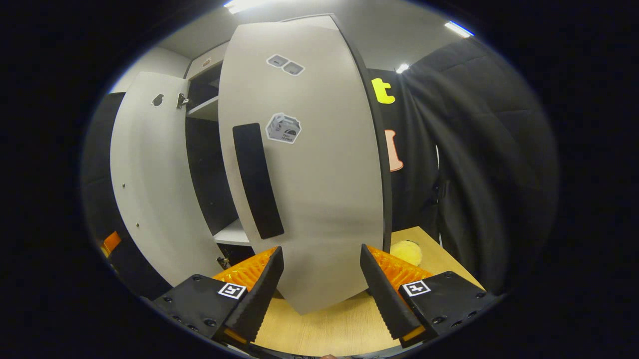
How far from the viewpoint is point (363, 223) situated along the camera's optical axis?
28.2 centimetres

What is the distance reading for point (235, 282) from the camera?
0.235ft

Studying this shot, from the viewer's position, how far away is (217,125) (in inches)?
19.38

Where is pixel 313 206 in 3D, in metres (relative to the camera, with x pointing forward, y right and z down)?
(0.250, -0.011, 0.042)

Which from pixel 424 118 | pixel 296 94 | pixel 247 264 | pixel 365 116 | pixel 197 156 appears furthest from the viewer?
pixel 424 118

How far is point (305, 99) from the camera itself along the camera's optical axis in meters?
0.216

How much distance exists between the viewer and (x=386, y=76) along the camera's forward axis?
0.952 m

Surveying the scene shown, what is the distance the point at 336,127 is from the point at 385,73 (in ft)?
4.243

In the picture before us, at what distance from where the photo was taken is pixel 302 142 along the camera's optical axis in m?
0.228

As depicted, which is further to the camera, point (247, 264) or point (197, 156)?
point (197, 156)

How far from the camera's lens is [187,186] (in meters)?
0.335

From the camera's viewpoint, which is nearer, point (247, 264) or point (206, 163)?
point (247, 264)

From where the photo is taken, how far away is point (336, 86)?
22.4 centimetres

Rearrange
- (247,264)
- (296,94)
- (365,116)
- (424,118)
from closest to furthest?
(247,264) → (296,94) → (365,116) → (424,118)

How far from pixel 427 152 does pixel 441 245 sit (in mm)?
735

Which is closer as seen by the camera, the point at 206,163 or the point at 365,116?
the point at 365,116

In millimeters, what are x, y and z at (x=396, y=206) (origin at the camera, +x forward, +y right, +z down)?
(986, 513, 177)

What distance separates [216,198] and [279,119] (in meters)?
0.422

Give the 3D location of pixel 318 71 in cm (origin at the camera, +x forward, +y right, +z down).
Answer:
(21.1, -0.3, -21.8)

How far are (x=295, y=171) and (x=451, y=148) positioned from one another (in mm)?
979

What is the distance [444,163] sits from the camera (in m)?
0.794

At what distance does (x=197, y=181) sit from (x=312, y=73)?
44.9 centimetres

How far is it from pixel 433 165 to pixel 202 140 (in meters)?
1.250
